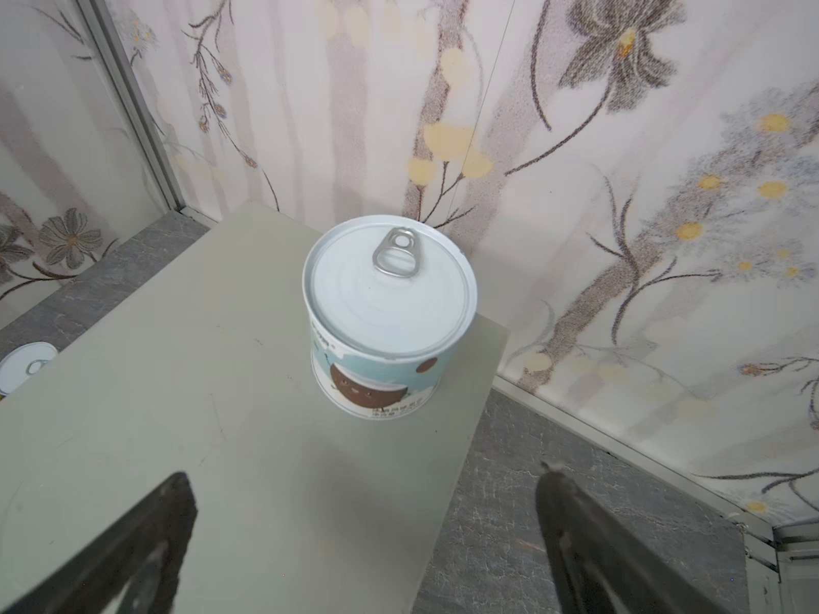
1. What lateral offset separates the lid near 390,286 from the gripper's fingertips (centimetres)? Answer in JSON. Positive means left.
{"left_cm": -1.3}
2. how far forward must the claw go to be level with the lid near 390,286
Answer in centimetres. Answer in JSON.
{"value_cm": 7.5}
